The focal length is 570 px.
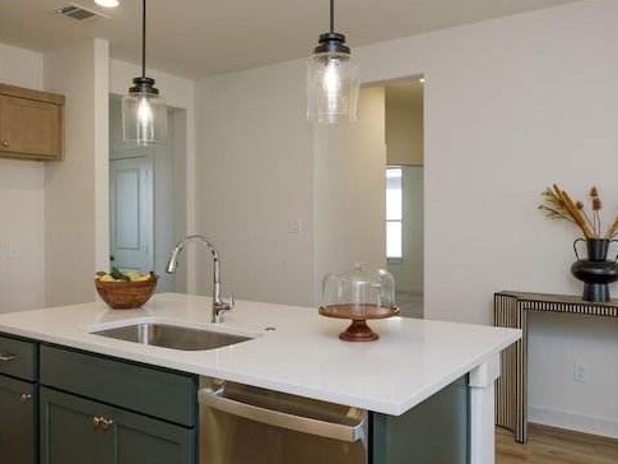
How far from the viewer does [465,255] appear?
3714 mm

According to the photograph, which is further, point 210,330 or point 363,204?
point 363,204

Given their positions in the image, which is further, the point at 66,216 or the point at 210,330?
the point at 66,216

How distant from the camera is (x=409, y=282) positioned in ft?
28.9

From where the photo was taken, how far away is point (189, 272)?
522 centimetres

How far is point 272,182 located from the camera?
4.74 m

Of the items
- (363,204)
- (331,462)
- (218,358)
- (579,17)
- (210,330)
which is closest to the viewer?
(331,462)

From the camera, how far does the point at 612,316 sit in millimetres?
2945

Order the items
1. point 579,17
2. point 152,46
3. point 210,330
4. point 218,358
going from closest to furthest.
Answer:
point 218,358
point 210,330
point 579,17
point 152,46

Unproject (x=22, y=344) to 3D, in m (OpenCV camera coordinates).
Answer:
(-1.12, 0.44, 2.30)

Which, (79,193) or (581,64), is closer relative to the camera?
(581,64)

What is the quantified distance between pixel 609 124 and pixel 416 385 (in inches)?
97.8

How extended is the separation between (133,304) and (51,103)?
7.58ft

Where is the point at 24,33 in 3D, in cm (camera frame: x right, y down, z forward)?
(-194, -136, 399)

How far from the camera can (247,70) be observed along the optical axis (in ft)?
15.9

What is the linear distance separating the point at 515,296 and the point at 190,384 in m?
2.16

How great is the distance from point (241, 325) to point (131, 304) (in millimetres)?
655

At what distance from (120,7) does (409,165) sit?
501 cm

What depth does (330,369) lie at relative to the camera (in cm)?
159

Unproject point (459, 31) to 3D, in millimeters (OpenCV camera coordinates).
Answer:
(986, -1315, 3722)

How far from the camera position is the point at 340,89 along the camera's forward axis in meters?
2.00

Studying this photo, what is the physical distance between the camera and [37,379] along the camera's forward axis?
2.25m

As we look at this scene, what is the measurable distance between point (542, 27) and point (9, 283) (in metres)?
4.07
